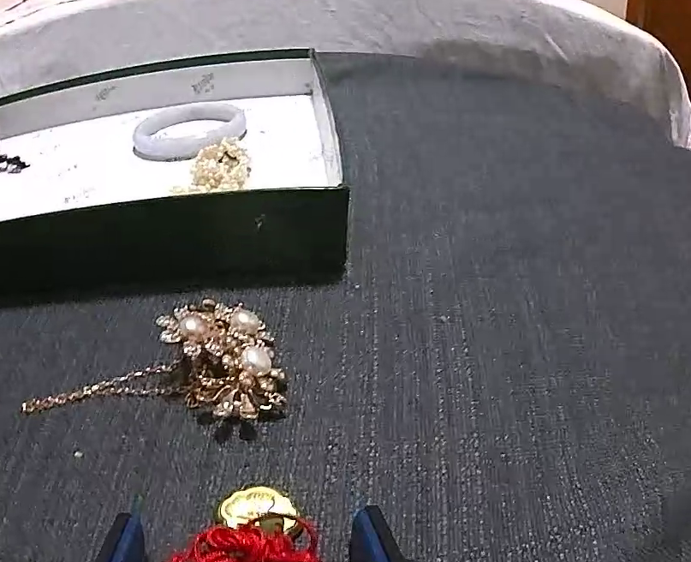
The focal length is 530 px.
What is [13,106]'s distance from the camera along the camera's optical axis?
32.3 cm

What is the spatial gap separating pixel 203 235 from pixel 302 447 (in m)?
0.09

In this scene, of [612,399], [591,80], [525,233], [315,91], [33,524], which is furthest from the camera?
[591,80]

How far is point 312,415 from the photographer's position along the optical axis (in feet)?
0.48

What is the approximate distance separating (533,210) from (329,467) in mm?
175

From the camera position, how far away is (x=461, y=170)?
280 mm

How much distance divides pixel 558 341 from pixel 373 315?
2.65 inches

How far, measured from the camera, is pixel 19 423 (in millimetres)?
138

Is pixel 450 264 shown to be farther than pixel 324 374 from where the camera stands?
Yes

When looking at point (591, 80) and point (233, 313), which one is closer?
point (233, 313)

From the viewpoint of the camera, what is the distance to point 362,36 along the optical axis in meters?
0.49

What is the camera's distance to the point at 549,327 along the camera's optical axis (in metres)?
0.18

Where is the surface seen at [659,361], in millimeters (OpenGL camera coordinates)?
(120, -22, -172)

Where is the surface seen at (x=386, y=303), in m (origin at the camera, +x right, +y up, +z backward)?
(0.015, -0.008, -0.187)

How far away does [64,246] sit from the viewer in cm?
17.7

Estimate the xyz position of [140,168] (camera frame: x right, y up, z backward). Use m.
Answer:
(-0.108, 0.066, -0.269)

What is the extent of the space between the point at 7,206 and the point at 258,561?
0.807ft

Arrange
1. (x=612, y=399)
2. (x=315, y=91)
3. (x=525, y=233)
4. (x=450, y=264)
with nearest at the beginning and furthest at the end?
(x=612, y=399) < (x=450, y=264) < (x=525, y=233) < (x=315, y=91)

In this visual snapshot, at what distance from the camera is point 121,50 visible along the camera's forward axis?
1.609 ft

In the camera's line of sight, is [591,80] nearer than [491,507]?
No

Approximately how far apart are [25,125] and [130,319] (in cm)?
26.0

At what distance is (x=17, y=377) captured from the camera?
15.3 cm

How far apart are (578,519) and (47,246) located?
200 mm
